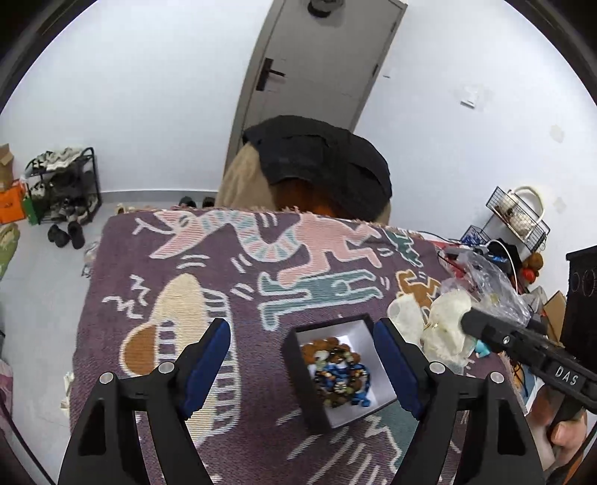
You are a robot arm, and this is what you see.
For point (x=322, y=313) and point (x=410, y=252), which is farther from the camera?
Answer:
point (x=410, y=252)
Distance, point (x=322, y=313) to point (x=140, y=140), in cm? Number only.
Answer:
159.5
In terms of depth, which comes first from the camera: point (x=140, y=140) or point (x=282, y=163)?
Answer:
point (x=282, y=163)
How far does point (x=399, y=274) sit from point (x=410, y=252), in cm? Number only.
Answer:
11.1
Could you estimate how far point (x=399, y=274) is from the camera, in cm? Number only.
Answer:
45.4
